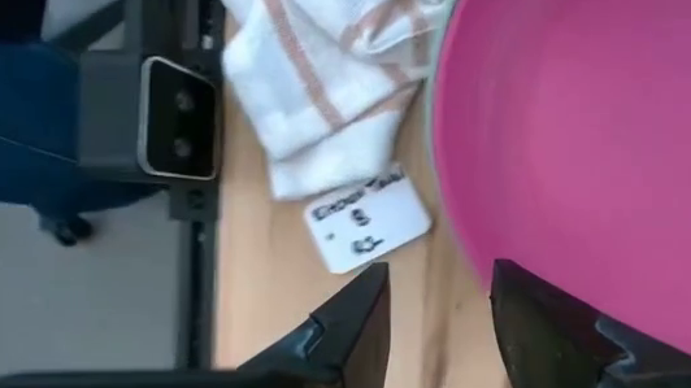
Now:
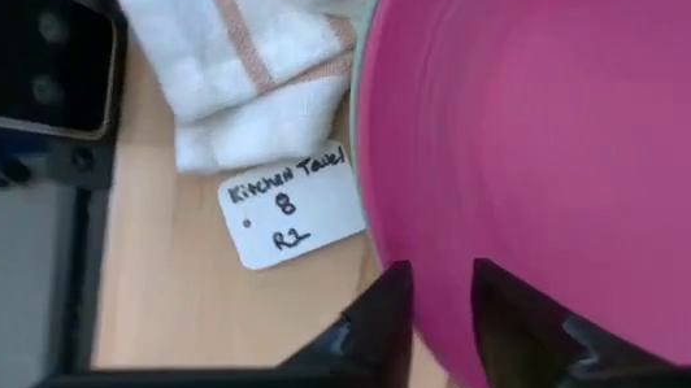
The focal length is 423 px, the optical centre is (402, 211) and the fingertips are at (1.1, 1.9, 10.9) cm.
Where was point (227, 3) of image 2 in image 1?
[304, 64]
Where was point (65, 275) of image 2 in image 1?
[187, 294]
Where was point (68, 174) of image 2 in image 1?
[185, 212]
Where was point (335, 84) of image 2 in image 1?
[393, 117]
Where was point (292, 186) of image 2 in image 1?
[365, 202]
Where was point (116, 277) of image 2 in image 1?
[228, 292]
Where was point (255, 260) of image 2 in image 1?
[338, 266]
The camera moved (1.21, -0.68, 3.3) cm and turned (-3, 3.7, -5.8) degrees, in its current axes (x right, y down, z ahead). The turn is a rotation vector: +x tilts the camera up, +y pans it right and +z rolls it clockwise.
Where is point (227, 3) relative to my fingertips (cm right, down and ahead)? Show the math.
Same point in image 1: (304, 64)
Lens distortion: small
Corrected for the turn = (304, 64) rotated by (3, -3.7, 5.8) degrees = (290, 25)
Parallax in x = 290 - 227 = 63 px
Pixels from centre = 290 - 402 = -112 px
Depth = (focal length · move right - pixels from centre · move ahead) / parallax = (423 · 1.21 - (-112) · 3.3) / 63 = (511.83 - (-369.6)) / 63 = 881.43 / 63 = 14.0 cm
Right of the camera = (x - centre x) · depth / focal length = (227 - 402) · 14.0 / 423 = -5.8 cm
Down from the camera = (y - centre y) · depth / focal length = (3 - 211) · 14.0 / 423 = -6.9 cm
From the fingertips = (right, down, depth) - fingertips = (-5.8, -6.9, 14.0) - (1.1, 1.9, 10.9) = (-6.9, -8.8, 3.1) cm
Would closing now pinch that exact spot? no
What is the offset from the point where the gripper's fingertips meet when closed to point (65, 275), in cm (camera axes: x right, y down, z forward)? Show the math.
Same point in image 1: (187, 294)
Lens distortion: small
Corrected for the turn = (187, 294) rotated by (3, -3.7, 5.8) degrees = (147, 250)
Parallax in x = 147 - 65 = 82 px
Pixels from centre = 147 - 402 = -255 px
Depth = (focal length · move right - pixels from centre · move ahead) / parallax = (423 · 1.21 - (-255) · 3.3) / 82 = (511.83 - (-841.5)) / 82 = 1353.33 / 82 = 16.5 cm
Right of the camera ≈ -13.3 cm
Down from the camera ≈ 2.5 cm
From the fingertips = (right, down, depth) - fingertips = (-13.3, 2.5, 16.5) - (1.1, 1.9, 10.9) = (-14.4, 0.6, 5.6) cm
Would closing now pinch that exact spot? no
